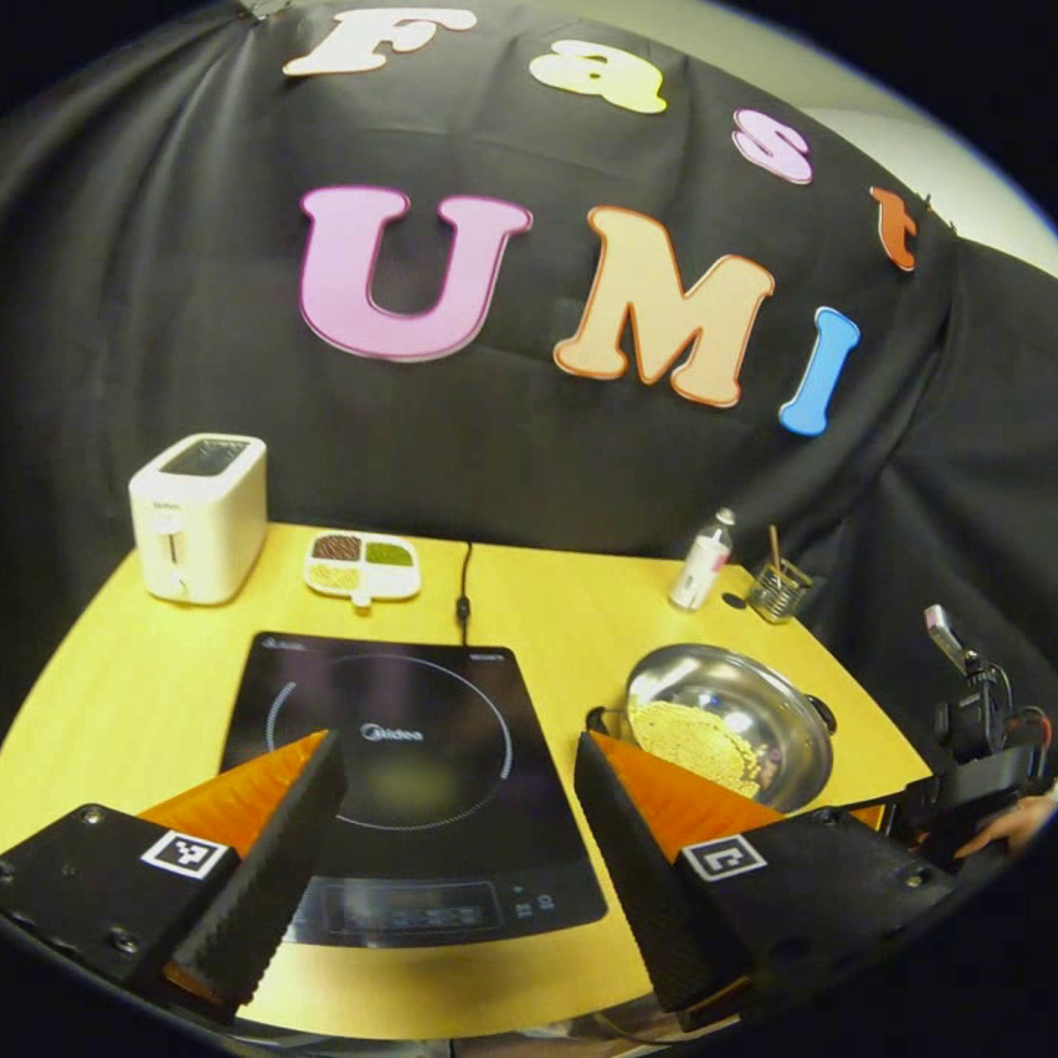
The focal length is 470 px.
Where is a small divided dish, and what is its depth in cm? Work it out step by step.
Pixel: (360, 563)
Opposite edges: (305, 565), (419, 575)
Apparent span = √((419 − 305)² + (575 − 565)²) = 114 px
Real span ≈ 16.1 cm
Depth = focal length × real span / apparent span = 470 × 16.1 / 114 = 66.4 cm
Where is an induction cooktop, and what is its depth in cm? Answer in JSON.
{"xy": [451, 857], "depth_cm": 25.2}
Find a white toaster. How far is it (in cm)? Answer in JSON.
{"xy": [197, 490], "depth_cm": 46.1}
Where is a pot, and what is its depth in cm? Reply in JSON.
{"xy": [772, 729], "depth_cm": 41.4}
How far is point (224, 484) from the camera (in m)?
0.489
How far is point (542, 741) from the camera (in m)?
0.376
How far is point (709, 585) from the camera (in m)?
0.675
